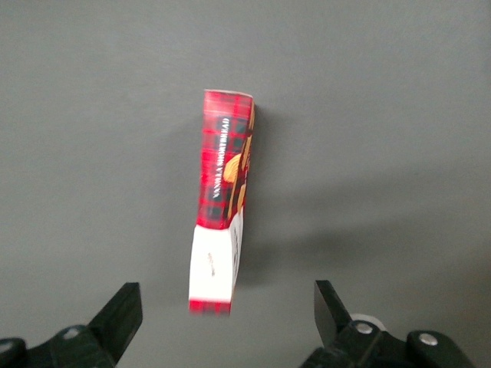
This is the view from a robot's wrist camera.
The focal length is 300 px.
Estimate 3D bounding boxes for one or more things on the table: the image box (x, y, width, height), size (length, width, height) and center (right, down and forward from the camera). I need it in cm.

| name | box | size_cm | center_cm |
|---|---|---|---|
| red shortbread box | [189, 90, 66, 224] | [20.4, 4.5, 10.8] | [-2.2, 1.5, 31.5] |

